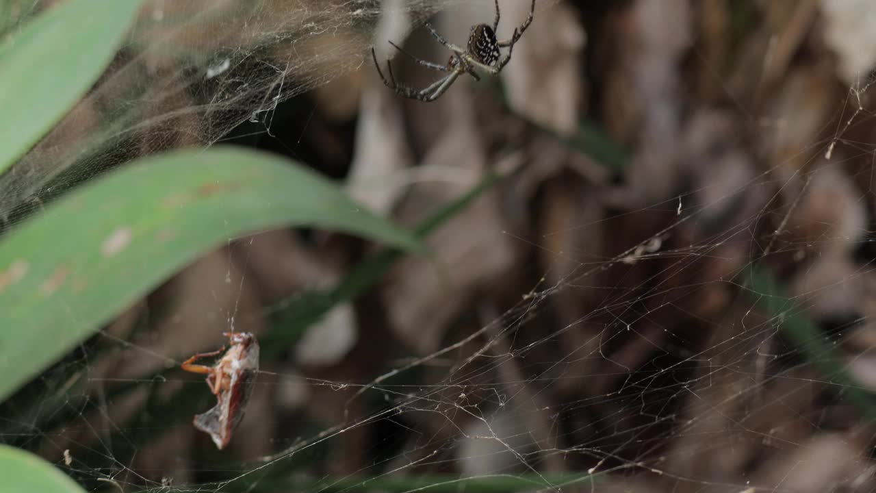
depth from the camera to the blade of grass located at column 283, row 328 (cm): 19.0
